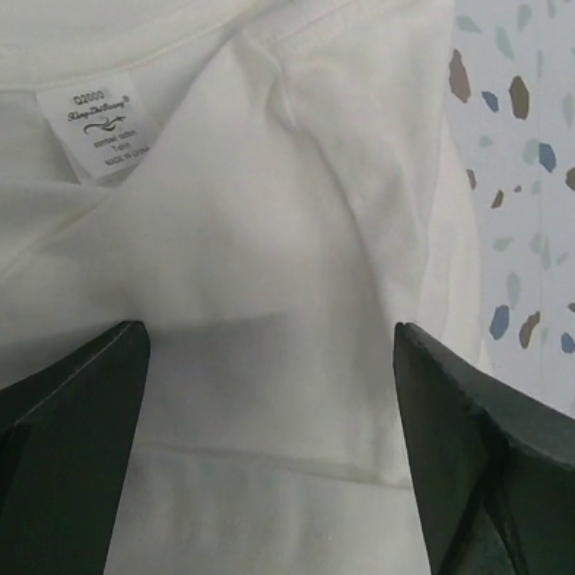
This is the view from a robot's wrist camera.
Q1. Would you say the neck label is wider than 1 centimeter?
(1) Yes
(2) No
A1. 1

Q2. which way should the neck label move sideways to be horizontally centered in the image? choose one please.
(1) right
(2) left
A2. 1

